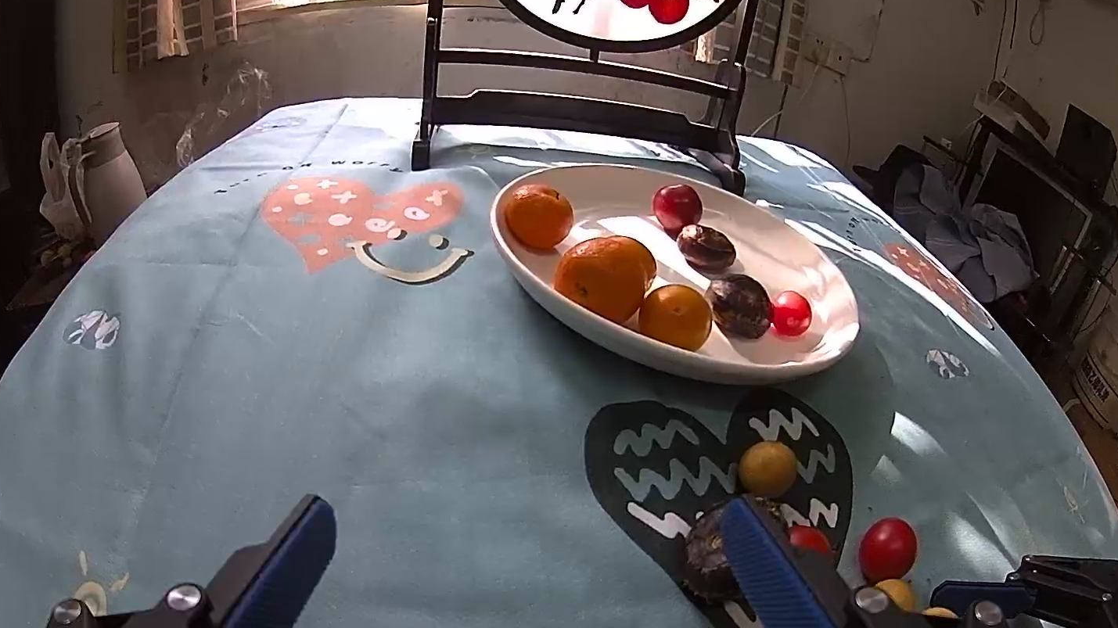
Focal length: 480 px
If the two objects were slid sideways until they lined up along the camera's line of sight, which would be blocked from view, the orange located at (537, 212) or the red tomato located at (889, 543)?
The orange
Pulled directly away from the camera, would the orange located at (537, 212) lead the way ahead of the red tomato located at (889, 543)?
Yes
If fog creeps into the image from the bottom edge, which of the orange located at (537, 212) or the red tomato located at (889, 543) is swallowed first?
The red tomato
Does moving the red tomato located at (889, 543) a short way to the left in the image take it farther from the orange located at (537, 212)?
No
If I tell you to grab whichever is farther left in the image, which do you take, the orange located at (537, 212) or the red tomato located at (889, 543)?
The orange
